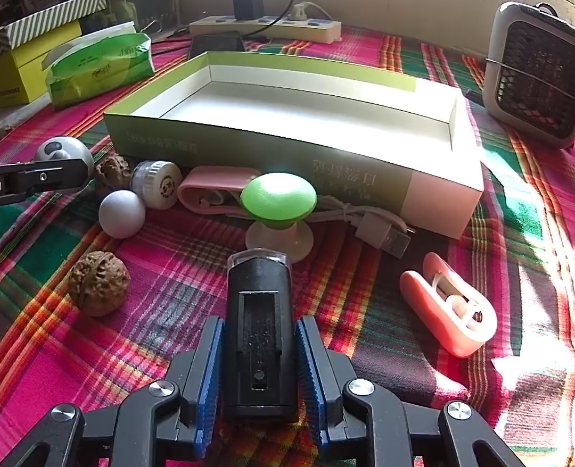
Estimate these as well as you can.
<question>What's the straight distance from the spot at pixel (328, 146) over to the spot at pixel (106, 454)? [cm]</question>
<answer>15 cm</answer>
<question>Is the distance from the camera to the spot at pixel (415, 348) greater than the distance to the spot at pixel (425, 9)?</question>
<answer>no</answer>
<question>Looking at this photo, would you say the spot at pixel (483, 310) is nearer to the camera than the spot at pixel (328, 146)?</question>
<answer>yes</answer>
<question>Tell me the distance from the camera to the spot at pixel (106, 454). [cm]</question>
<answer>6 cm</answer>
<question>What's the distance from my viewpoint to the spot at pixel (517, 367)? [cm]</question>
<answer>11 cm</answer>
<question>dist the spot at pixel (425, 9) to the spot at pixel (83, 272)? [cm]</question>
<answer>65 cm</answer>
<question>Can you tell how far the spot at pixel (83, 272) is from the camera? [cm]</question>
<answer>12 cm</answer>
<question>Estimate the true distance between the spot at pixel (517, 367) and the spot at pixel (483, 310). [cm]</question>
<answer>3 cm</answer>
